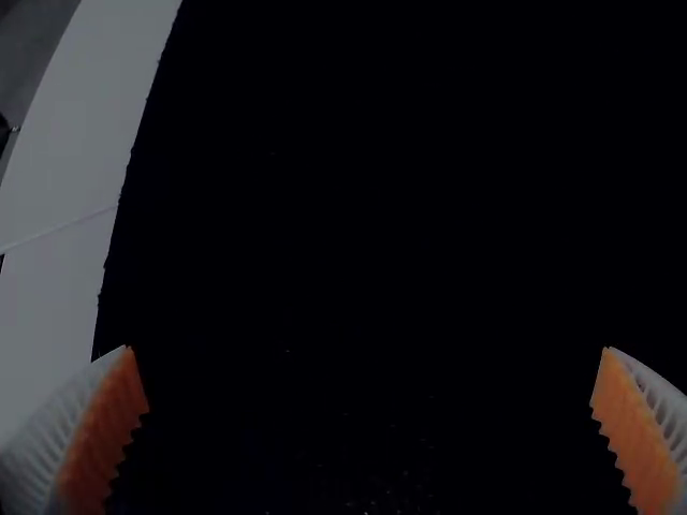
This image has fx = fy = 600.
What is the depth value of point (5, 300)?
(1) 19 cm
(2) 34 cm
2
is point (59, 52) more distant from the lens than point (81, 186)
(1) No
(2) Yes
2
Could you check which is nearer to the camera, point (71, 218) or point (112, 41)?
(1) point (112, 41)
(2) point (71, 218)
2
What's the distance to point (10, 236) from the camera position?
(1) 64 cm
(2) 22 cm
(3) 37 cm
3
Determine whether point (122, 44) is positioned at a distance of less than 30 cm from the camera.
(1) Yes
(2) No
2
